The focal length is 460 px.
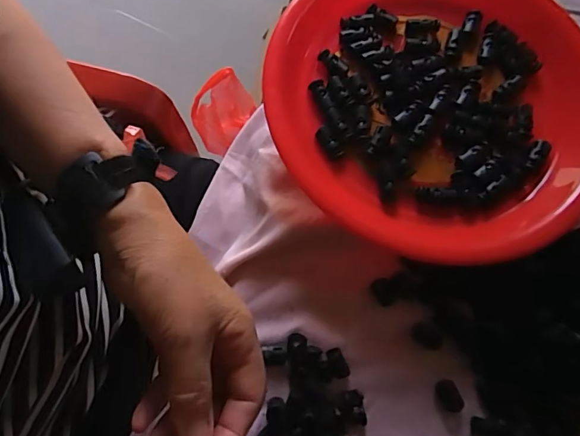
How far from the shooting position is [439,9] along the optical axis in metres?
0.392

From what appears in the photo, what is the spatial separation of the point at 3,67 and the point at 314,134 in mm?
215

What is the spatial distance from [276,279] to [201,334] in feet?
0.372

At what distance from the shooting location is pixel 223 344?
0.268 m

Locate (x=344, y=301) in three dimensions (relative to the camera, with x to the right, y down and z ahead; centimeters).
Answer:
(4.1, 6.2, 36.2)

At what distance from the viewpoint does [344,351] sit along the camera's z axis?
355 millimetres

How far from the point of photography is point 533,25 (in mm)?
381

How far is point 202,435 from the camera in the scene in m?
0.254

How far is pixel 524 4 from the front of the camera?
381 millimetres

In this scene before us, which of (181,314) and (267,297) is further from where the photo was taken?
(267,297)

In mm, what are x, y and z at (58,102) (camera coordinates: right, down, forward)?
(-142, -71, 265)

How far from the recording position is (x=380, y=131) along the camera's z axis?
35.0 centimetres

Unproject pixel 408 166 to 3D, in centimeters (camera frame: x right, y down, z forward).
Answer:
(8.8, -3.9, 35.5)

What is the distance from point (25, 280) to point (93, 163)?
0.083 m

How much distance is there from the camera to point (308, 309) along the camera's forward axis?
358mm

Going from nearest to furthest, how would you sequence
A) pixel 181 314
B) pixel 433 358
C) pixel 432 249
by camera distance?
pixel 181 314 → pixel 432 249 → pixel 433 358

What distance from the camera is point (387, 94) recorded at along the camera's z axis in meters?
0.361

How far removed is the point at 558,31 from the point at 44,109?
0.385 meters

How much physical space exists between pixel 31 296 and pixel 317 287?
0.652 ft

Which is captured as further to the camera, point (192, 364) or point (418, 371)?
point (418, 371)

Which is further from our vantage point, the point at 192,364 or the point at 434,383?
the point at 434,383

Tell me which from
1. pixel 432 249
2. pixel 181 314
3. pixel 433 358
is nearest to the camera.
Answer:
pixel 181 314

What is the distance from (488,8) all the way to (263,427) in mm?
376
